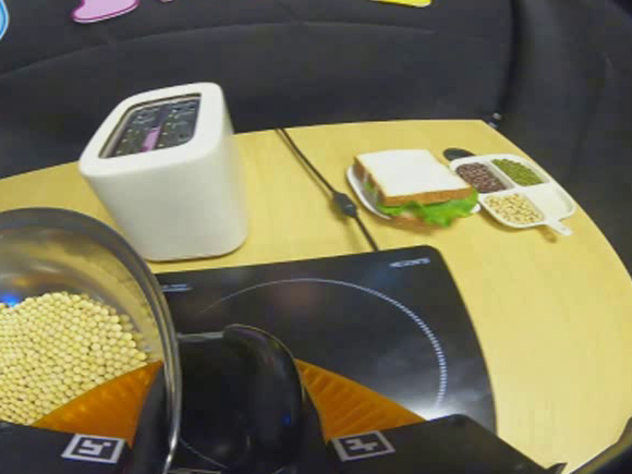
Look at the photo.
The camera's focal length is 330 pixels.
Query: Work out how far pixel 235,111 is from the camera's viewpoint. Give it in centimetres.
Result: 55.0 centimetres.
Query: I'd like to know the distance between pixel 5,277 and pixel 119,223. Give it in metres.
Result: 0.121 metres.
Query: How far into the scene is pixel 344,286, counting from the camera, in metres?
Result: 0.237 metres.
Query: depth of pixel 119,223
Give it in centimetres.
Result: 25.7 centimetres.
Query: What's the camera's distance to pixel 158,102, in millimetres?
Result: 299 millimetres.
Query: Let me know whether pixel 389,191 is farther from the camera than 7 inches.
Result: Yes.
